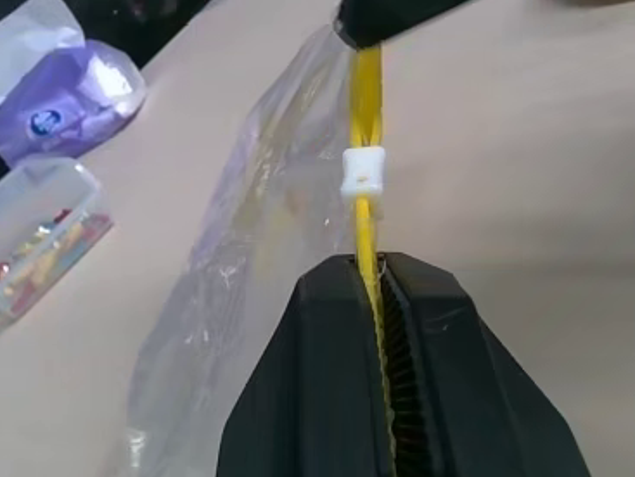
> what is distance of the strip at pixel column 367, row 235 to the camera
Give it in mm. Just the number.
97
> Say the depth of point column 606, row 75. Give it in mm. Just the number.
266
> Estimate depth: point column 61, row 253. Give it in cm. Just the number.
39.7
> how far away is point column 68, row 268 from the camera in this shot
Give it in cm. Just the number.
39.4
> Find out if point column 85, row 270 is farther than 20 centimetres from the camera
Yes.
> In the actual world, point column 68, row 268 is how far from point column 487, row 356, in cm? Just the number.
36.1
